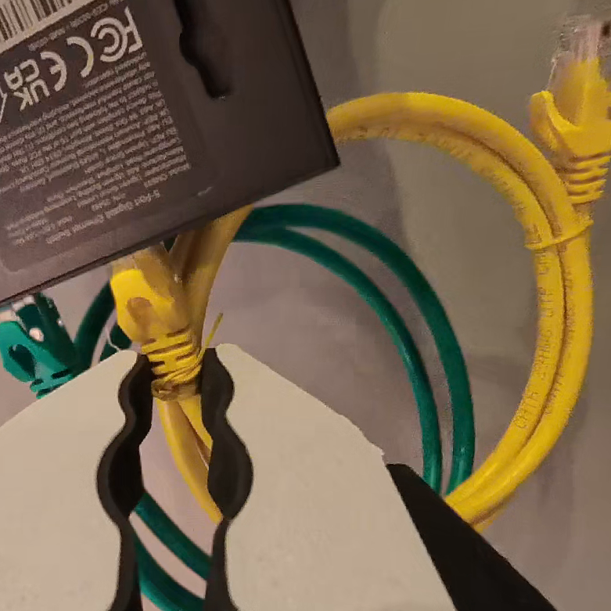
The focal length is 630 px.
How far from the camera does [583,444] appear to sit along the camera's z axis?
0.866 ft

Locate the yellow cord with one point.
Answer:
(159,337)

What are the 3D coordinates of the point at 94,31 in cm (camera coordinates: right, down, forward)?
(-3.5, -4.3, 10.4)

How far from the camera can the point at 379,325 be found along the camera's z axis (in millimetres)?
263

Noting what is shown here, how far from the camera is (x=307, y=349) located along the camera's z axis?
0.874 ft

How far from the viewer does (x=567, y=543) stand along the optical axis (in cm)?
27.0

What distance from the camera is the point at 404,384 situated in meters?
0.266

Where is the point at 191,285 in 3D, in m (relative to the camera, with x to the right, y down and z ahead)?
(-0.025, -0.003, 0.132)

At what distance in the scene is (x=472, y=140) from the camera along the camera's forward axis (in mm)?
151

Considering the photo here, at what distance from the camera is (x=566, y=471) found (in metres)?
0.266

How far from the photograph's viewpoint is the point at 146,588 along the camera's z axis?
0.480 feet
